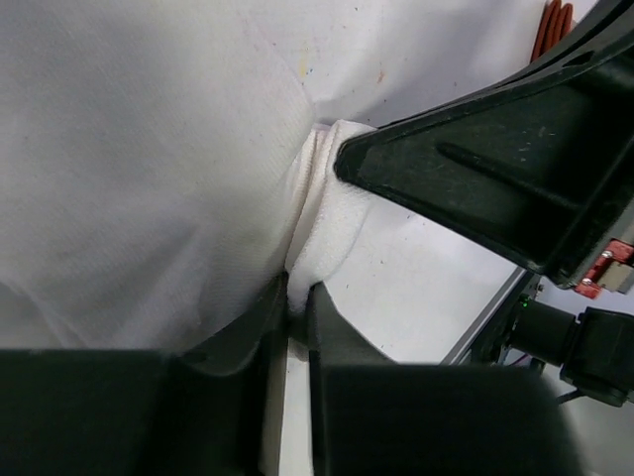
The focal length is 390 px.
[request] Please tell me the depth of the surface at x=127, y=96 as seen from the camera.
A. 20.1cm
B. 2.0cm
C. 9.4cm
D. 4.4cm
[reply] C. 9.4cm
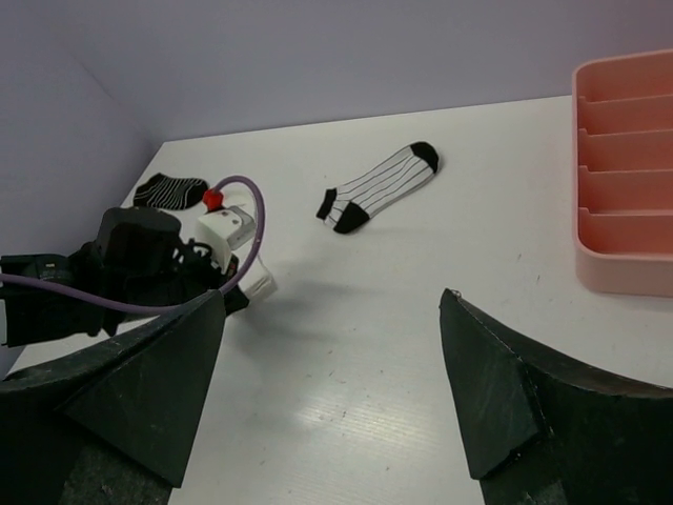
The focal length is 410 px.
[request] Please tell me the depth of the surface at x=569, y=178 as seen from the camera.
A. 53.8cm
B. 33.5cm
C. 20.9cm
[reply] A. 53.8cm
